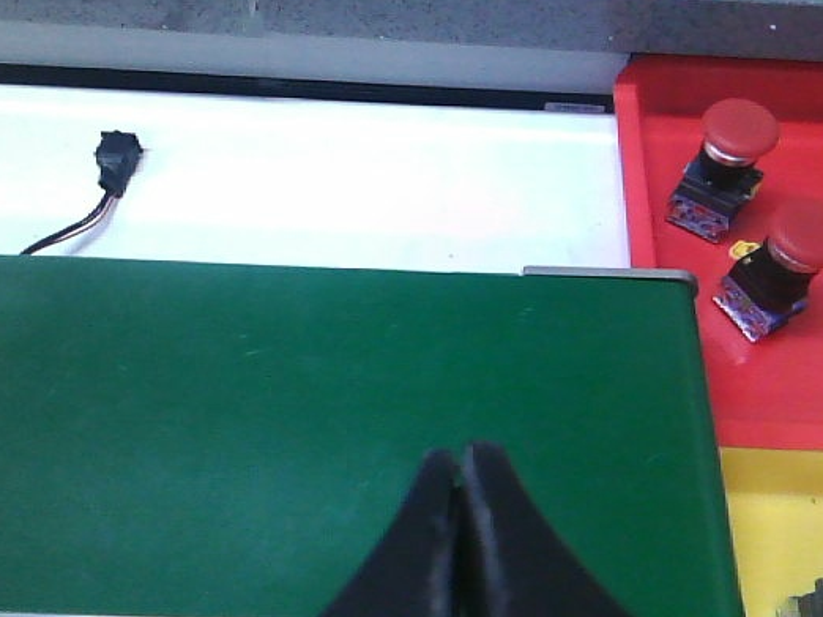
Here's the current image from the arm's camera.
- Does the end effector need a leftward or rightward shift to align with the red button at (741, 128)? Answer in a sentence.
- Measured against the claw, the red button at (741, 128) lies right.
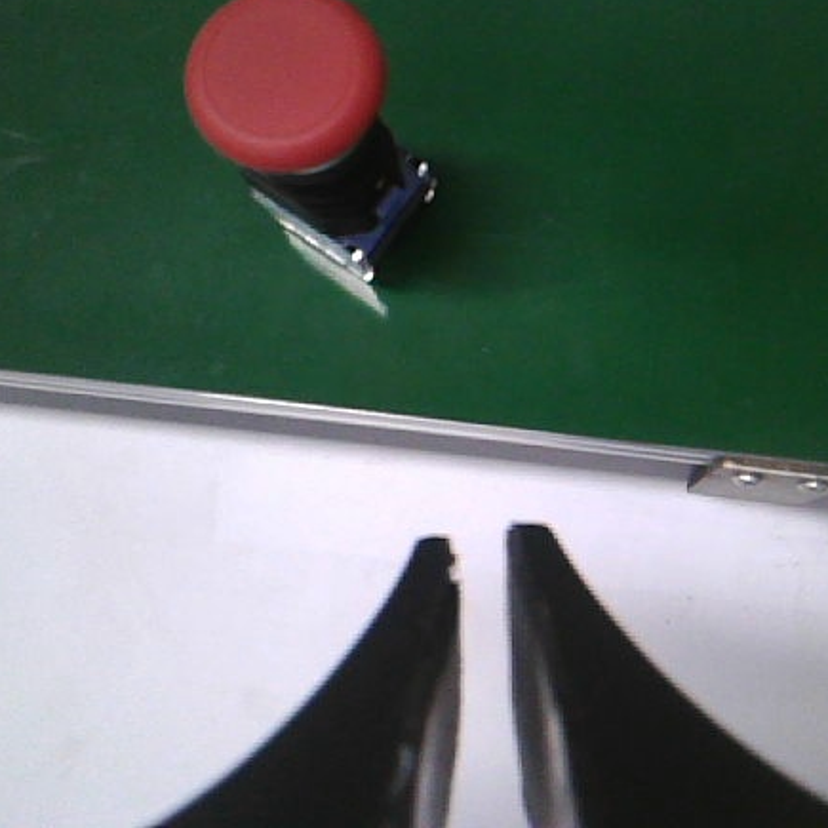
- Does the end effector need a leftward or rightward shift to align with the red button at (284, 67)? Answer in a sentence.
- Measured against the claw, the red button at (284, 67) lies left.
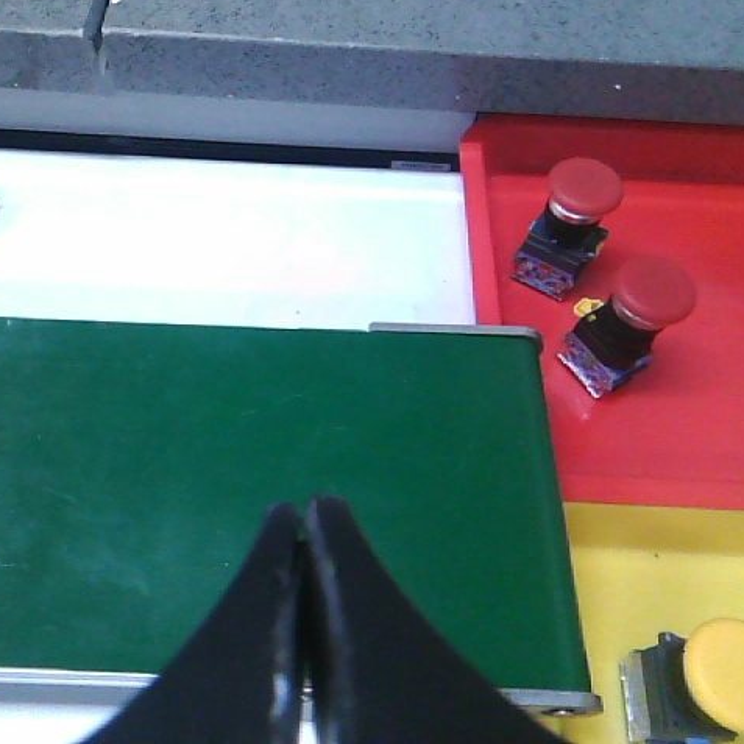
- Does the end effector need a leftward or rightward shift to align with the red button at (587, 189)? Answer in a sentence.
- Measured against the claw, the red button at (587, 189) lies right.
